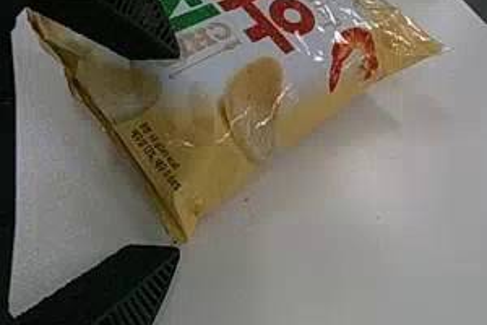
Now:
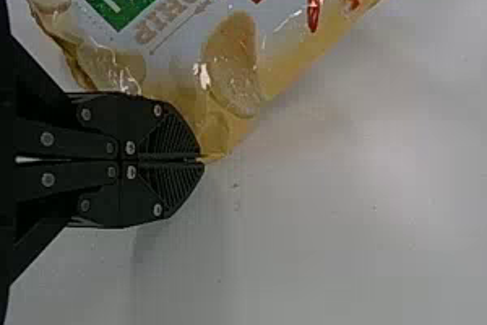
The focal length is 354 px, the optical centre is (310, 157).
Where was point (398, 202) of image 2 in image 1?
[400, 214]
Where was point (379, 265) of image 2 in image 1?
[387, 278]
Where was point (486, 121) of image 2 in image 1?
[472, 132]
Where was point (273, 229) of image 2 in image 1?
[286, 246]
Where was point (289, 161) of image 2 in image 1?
[295, 176]
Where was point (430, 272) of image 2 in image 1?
[434, 282]
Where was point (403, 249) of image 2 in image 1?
[408, 261]
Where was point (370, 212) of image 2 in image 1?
[375, 225]
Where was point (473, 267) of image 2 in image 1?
[470, 275]
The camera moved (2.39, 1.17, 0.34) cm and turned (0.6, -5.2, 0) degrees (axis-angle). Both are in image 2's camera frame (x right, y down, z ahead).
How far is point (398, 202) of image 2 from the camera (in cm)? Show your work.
In image 1: (400, 214)
Lens distortion: small
Without the rotation = (400, 214) rotated by (-0.6, 5.2, 0) degrees = (435, 219)
Disparity in x = 435 - 398 = 37 px
Pixels from centre = 435 - 310 = 125 px
Depth = (focal length × move right - pixels from centre × move ahead) / disparity = (354 × 2.39 - 125 × 0.34) / 37 = (846.06 - 42.5) / 37 = 803.56 / 37 = 21.7 cm
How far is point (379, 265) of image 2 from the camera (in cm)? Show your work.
In image 1: (387, 278)
Lens distortion: small
Without the rotation = (387, 278) rotated by (-0.6, 5.2, 0) degrees = (422, 285)
Disparity in x = 422 - 379 = 43 px
Pixels from centre = 422 - 310 = 112 px
Depth = (focal length × move right - pixels from centre × move ahead) / disparity = (354 × 2.39 - 112 × 0.34) / 43 = (846.06 - 38.08) / 43 = 807.98 / 43 = 18.8 cm
